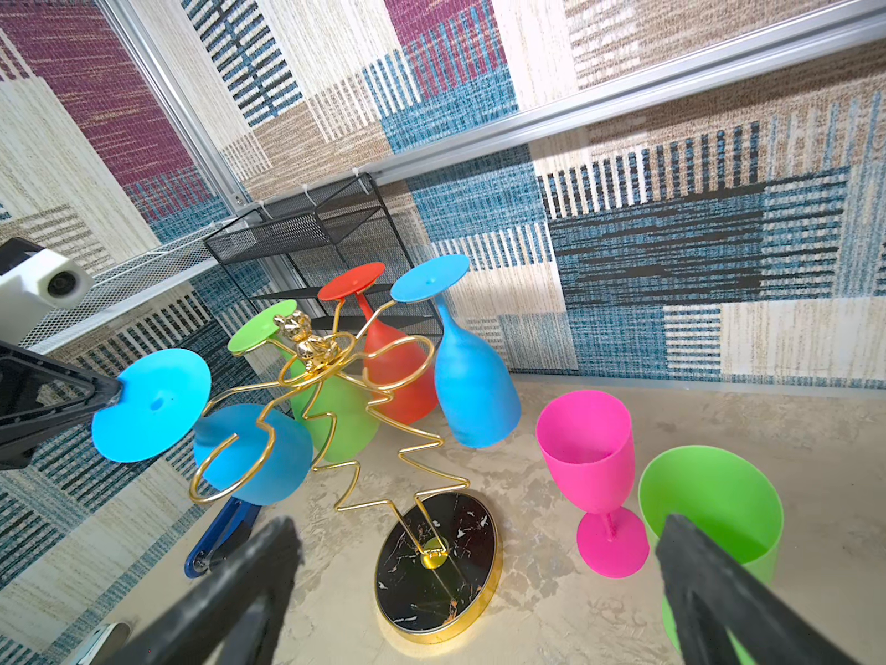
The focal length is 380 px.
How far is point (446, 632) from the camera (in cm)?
38.0
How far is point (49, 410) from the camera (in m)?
0.239
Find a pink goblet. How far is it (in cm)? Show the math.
Location: (586, 423)
Edge pixels: (578, 392), (605, 575)
Size in pixels = √((605 − 578)² + (575 − 392)²) = 185 px
Actual size ≈ 18.6 cm
Distance from the camera = focal length × actual size ÷ size in pixels = 380 × 18.6 ÷ 185 = 38.2 cm
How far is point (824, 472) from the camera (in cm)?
39.3
